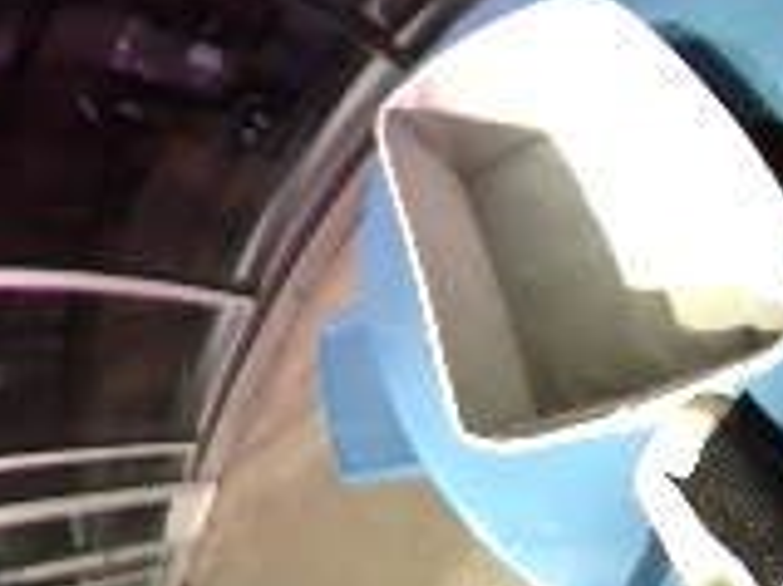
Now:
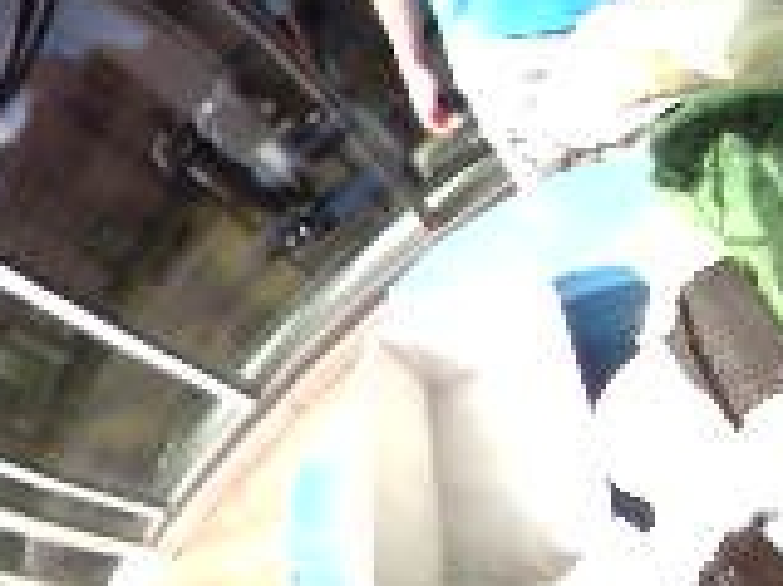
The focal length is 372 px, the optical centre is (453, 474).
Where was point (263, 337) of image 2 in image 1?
[246, 232]
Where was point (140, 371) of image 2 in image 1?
[134, 311]
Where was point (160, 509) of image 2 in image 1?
[191, 441]
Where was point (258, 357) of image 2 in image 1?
[247, 253]
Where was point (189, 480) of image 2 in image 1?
[212, 402]
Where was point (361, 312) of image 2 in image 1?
[345, 174]
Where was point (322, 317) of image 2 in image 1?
[303, 192]
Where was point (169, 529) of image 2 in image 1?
[206, 457]
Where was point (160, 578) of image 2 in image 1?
[211, 507]
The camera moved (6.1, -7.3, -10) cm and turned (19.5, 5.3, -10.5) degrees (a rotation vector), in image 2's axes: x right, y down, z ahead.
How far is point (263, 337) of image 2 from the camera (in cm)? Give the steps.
In image 1: (246, 232)
Lens distortion: too large to triangulate
Depth by eye ≈ 190.6 cm
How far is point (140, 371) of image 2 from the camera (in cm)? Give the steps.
In image 1: (134, 311)
Lens distortion: too large to triangulate
Depth by eye ≈ 148.0 cm
